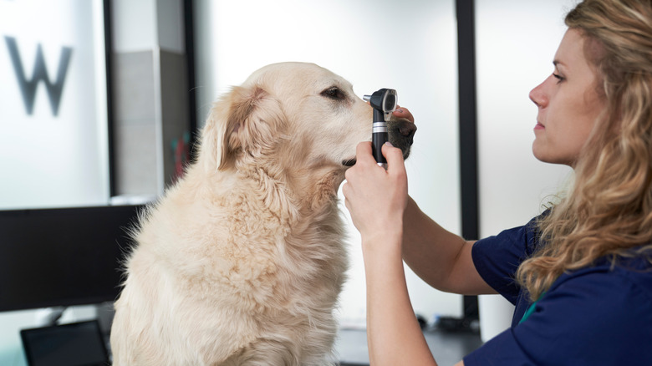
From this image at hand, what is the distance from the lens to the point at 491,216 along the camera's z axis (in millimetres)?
2811

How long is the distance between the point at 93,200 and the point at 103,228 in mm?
1063

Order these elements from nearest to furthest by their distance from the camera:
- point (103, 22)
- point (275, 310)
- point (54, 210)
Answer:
point (275, 310) → point (54, 210) → point (103, 22)

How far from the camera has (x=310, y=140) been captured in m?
1.27

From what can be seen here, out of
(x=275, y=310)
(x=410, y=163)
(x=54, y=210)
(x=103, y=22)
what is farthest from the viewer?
(x=103, y=22)

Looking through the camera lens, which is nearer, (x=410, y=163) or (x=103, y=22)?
(x=410, y=163)

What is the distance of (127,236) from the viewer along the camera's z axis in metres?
2.24

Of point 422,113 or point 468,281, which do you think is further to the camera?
point 422,113

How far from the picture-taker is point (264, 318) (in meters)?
1.08

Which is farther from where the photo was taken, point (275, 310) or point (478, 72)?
point (478, 72)

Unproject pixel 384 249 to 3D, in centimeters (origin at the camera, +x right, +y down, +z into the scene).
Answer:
(10, 11, 85)

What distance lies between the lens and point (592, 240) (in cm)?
75

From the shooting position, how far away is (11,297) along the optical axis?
2.00m

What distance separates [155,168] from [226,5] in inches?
46.2

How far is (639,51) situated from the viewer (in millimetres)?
715

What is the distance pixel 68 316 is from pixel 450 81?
98.4 inches

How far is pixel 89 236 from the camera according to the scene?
2.14m

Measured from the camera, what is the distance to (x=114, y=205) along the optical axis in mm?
2232

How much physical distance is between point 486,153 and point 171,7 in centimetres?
218

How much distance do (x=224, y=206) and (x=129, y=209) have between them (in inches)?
49.9

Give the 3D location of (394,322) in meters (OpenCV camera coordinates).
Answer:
(0.11, 0.22, 0.81)

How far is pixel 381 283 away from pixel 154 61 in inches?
107

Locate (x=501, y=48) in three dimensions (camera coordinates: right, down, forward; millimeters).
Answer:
(946, -726, 2750)
